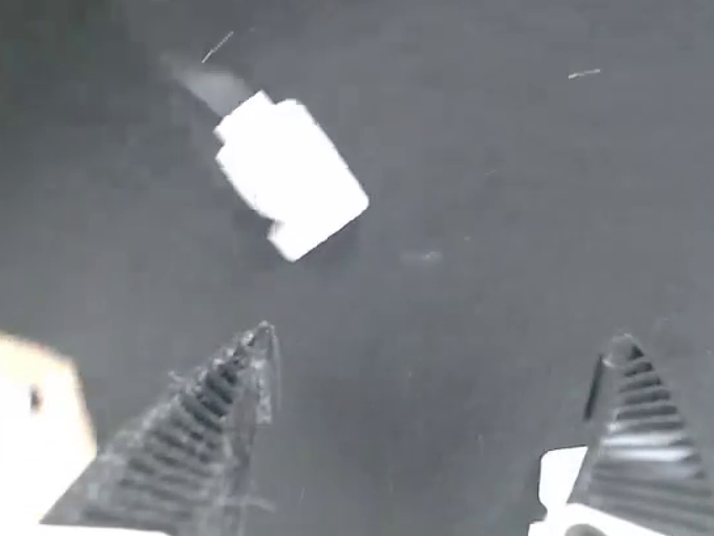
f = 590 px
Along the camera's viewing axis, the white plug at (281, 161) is 8.8 inches out.
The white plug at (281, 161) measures 1.6 inches across.
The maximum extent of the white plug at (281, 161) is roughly 2.4 inches.
